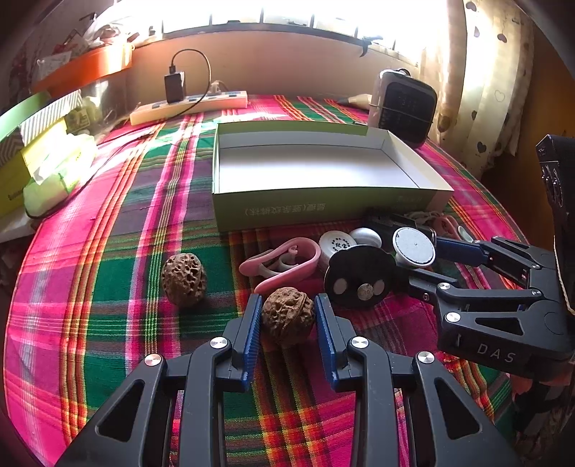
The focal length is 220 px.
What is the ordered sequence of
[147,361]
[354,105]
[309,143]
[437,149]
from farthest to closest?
[354,105] > [437,149] > [309,143] > [147,361]

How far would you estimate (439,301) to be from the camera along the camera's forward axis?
0.093 metres

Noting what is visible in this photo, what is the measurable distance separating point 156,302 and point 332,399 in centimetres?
12.0

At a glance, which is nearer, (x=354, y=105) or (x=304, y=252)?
(x=304, y=252)

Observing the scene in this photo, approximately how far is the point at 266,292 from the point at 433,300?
9.5 cm

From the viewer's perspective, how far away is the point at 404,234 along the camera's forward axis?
13.7 centimetres

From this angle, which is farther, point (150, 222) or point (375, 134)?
point (375, 134)

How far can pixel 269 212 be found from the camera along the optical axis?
0.155 meters

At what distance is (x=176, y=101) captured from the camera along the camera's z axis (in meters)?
0.344

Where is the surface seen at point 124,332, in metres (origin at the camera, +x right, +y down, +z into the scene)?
(-0.102, 0.055, 0.103)

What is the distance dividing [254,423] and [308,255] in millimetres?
104

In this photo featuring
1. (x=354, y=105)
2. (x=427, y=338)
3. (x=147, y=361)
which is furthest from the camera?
(x=354, y=105)

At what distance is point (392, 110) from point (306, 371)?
0.375m

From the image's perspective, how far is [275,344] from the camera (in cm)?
11.4

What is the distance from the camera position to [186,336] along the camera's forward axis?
0.360ft

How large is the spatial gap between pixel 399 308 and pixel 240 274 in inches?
4.36

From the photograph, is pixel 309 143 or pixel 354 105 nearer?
pixel 309 143

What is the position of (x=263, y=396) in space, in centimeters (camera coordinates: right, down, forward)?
(-1.2, 7.8, 9.4)

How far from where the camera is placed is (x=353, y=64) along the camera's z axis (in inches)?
18.58

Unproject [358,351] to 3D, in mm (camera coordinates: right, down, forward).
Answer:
(26, 39, 71)

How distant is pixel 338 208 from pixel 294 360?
115 millimetres

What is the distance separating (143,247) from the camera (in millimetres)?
145

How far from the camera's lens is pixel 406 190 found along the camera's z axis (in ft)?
0.565
